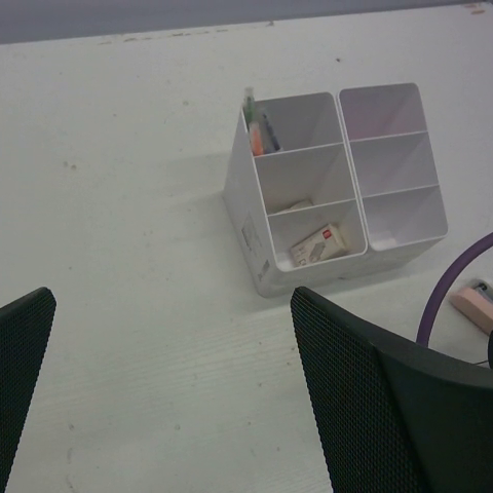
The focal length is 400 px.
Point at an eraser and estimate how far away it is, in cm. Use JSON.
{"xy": [325, 245], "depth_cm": 40.4}
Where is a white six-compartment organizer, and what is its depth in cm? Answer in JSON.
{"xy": [354, 156], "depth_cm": 39.7}
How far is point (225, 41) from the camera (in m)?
0.61
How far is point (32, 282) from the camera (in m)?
0.41
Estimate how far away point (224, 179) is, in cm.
48.9
